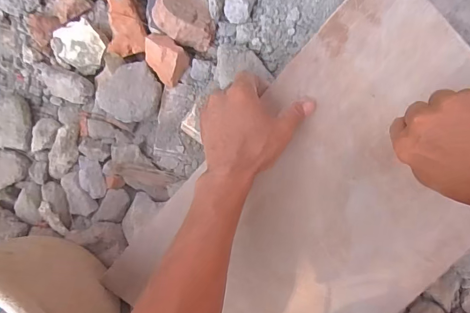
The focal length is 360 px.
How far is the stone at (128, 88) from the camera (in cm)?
45.4
